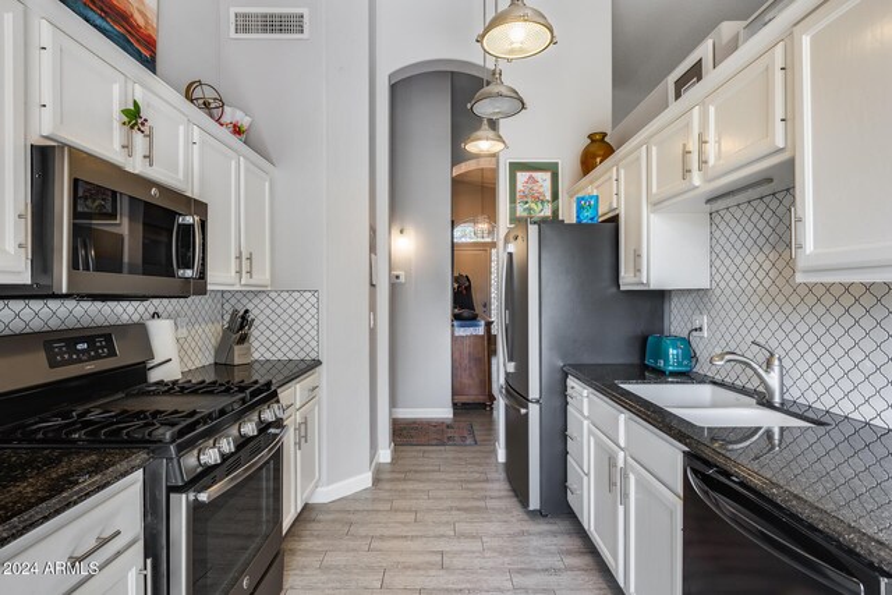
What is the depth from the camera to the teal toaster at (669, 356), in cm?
253.3
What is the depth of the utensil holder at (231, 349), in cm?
288.9
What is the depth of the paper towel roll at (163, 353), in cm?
223.6
